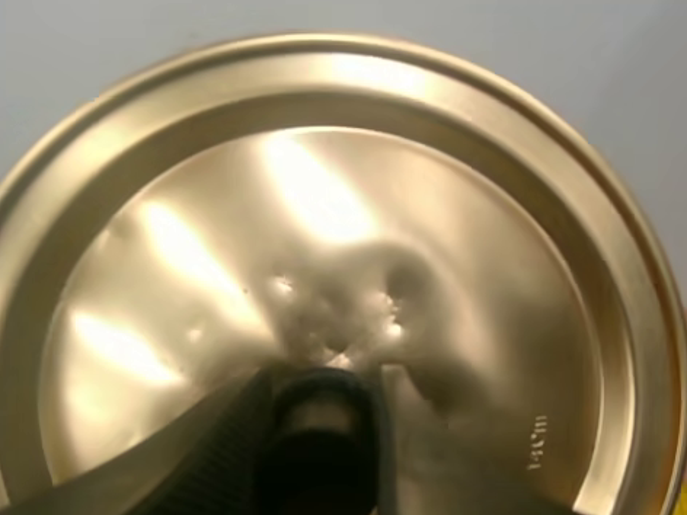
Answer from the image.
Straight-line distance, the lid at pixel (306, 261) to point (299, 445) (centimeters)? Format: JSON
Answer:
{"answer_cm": 4.5}
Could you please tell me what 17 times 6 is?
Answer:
It is 102
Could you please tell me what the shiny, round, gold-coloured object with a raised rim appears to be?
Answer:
A metal lid or plate
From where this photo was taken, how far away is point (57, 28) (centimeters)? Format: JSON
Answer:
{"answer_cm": 26.9}
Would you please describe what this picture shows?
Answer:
The picture shows a close-up of a shiny, gold-toned round metal lid or plate with a dented middle, on a pale grey surface, with a dark, blurry object in front of it at the bottom.
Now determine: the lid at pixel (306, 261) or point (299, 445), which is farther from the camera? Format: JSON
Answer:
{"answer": "lid at pixel (306, 261)"}
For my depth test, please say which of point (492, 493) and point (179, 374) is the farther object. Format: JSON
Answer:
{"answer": "point (179, 374)"}
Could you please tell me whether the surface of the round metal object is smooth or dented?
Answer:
Its surface is dented, with several dings near the middle.
